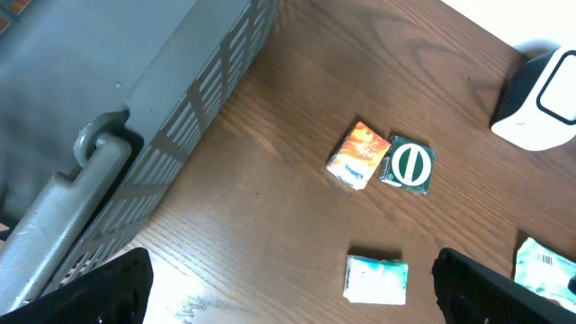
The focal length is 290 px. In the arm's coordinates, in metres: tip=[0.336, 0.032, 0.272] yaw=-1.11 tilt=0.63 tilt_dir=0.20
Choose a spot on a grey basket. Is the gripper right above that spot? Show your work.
Grey basket: at (171, 84)
Where the gripper would land: (246, 222)
Gap right in the picture ≈ -0.058 m
Gap up in the picture ≈ 0.091 m
Picture right, in the arm's axes = (cos(yaw), sin(yaw)) = (cos(-1.11), sin(-1.11)) = (0.445, -0.896)
Picture up, in the arm's axes = (-sin(yaw), cos(yaw)) = (0.896, 0.445)
Move = gap right × picture right + gap up × picture up = -0.058 × (0.445, -0.896) + 0.091 × (0.896, 0.445) = (0.056, 0.092) m
Goal = tip + move = (0.336, 0.032) + (0.056, 0.092) = (0.392, 0.124) m
Length of the move = √(0.056² + 0.092²) = 0.108 m
Lined up (within 0.02 m)? 0.108 ≥ 0.02, so no
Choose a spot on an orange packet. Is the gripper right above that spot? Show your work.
Orange packet: at (355, 161)
Where the gripper would land: (246, 222)
Gap right in the picture ≈ 0.130 m
Gap up in the picture ≈ 0.078 m
Picture right, in the arm's axes = (cos(yaw), sin(yaw)) = (cos(-1.11), sin(-1.11)) = (0.445, -0.896)
Picture up, in the arm's axes = (-sin(yaw), cos(yaw)) = (0.896, 0.445)
Move = gap right × picture right + gap up × picture up = 0.130 × (0.445, -0.896) + 0.078 × (0.896, 0.445) = (0.128, -0.082) m
Goal = tip + move = (0.336, 0.032) + (0.128, -0.082) = (0.464, -0.050) m
Length of the move = √(0.128² + (-0.082)²) = 0.152 m
Lined up (within 0.02 m)? 0.152 ≥ 0.02, so no
